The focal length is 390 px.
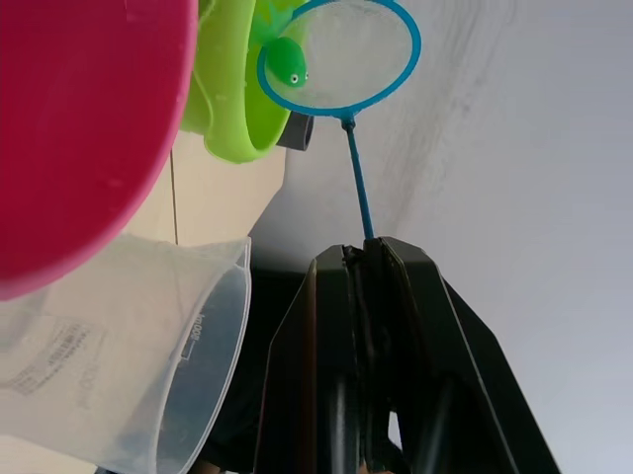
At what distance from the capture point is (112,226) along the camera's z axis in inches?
4.31

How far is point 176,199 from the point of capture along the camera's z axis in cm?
36.1

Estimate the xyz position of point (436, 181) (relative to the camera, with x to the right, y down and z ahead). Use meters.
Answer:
(0.213, -0.094, 0.686)

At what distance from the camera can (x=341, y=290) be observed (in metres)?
0.067

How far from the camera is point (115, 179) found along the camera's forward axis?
0.115m

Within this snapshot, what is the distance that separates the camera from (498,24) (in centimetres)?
53.9

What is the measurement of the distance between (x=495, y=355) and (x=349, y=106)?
157 mm

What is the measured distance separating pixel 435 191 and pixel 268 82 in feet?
1.847

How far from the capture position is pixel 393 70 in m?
0.188

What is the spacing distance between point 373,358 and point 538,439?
26mm

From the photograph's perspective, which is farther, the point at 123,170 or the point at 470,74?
the point at 470,74

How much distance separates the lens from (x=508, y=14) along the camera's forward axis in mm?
532

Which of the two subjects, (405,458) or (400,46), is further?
(400,46)

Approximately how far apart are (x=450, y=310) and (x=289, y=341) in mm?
27

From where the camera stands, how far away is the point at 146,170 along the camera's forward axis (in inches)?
4.51

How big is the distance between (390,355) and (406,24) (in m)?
0.176

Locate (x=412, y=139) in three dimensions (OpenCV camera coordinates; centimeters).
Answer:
(16.4, -16.0, 65.8)

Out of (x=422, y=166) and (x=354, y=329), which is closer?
(x=354, y=329)

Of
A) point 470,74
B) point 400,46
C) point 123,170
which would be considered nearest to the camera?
point 123,170

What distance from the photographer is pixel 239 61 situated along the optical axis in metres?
0.175

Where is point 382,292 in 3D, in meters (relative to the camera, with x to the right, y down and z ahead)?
(0.013, 0.011, 0.075)

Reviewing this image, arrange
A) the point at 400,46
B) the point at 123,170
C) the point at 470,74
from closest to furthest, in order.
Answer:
the point at 123,170
the point at 400,46
the point at 470,74

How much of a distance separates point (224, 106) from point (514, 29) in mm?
531
